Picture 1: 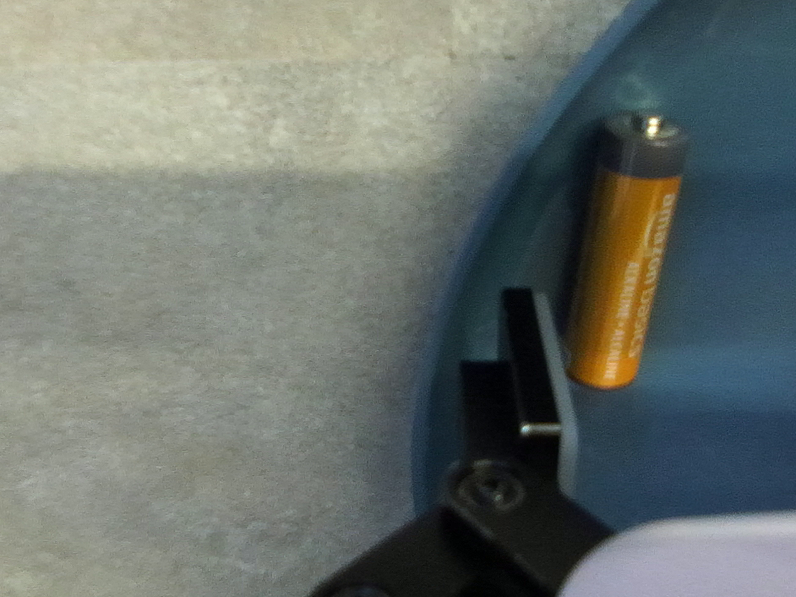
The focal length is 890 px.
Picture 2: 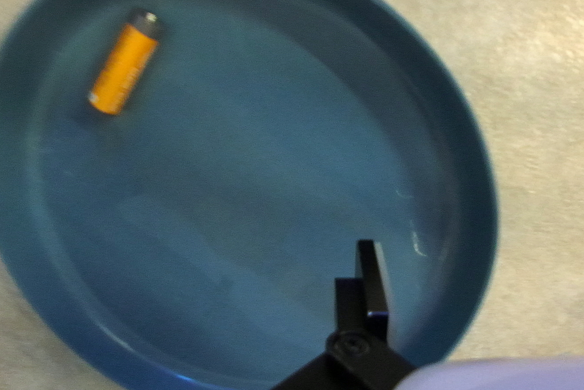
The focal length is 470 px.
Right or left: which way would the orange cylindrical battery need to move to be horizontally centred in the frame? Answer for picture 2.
Right
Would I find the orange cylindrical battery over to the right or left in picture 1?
Right
